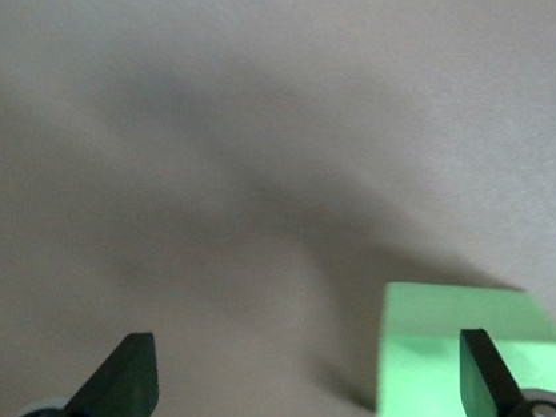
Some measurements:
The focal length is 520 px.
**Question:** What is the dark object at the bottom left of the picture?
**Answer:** It is one of the gripper's dark, pointed fingers.

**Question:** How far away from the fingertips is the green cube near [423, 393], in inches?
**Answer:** 1.6 in.

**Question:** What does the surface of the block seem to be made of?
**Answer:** Smooth plastic or painted material

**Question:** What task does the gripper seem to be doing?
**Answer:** It seems to be reaching toward a block, perhaps to pick it up, though one photo can't confirm this.

